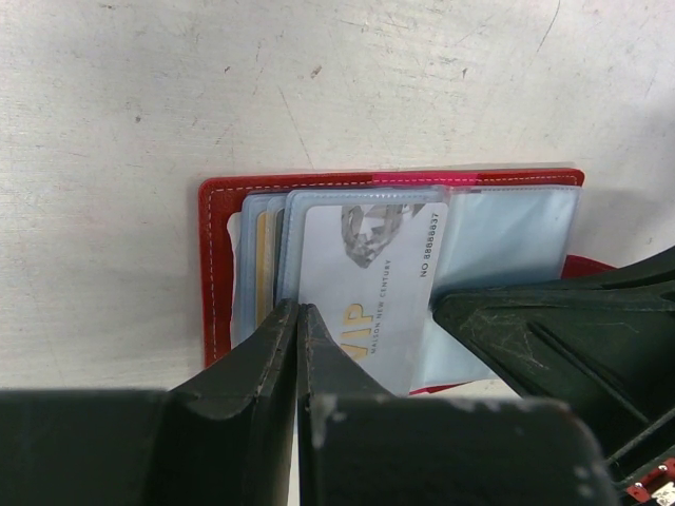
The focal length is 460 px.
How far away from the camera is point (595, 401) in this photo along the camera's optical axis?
17.0 cm

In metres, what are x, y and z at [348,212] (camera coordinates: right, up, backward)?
(0.003, 0.013, -0.146)

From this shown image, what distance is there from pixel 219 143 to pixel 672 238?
0.257m

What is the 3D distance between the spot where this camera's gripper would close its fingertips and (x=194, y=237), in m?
0.040

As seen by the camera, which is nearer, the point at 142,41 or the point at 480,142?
the point at 142,41

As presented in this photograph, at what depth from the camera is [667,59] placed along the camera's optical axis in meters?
0.198

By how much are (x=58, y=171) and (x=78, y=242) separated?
0.83 inches

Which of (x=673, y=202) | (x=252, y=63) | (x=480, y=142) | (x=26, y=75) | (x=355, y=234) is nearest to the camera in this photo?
(x=26, y=75)

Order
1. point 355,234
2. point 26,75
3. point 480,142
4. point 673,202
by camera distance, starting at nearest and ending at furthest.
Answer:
point 26,75, point 355,234, point 480,142, point 673,202

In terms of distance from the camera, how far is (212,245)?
0.465 ft

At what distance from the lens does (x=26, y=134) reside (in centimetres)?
10.9

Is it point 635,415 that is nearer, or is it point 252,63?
point 252,63

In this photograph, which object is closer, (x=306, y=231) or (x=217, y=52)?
(x=217, y=52)

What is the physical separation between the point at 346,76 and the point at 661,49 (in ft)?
0.474

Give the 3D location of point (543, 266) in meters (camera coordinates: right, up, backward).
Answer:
(0.089, -0.006, -0.201)

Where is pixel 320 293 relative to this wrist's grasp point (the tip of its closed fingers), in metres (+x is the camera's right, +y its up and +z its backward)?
(0.007, 0.005, -0.005)

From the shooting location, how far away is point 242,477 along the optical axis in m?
0.053

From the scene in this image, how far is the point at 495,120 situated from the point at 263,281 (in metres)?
0.104

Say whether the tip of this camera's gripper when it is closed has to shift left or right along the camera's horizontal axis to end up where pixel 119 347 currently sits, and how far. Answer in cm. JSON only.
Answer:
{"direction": "left", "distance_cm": 5.8}

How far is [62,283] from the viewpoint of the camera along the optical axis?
0.128 metres

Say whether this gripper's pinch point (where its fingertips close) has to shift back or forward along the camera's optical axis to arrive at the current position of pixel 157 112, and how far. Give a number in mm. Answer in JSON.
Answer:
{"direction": "back", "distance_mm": 28}

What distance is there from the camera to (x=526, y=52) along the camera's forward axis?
0.165m

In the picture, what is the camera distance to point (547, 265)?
0.662 feet

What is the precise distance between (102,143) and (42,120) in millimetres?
15

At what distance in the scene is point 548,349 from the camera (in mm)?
173

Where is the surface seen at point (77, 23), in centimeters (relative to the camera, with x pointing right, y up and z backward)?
(-6.2, 5.4, -10.5)

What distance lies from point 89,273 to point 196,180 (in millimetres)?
42
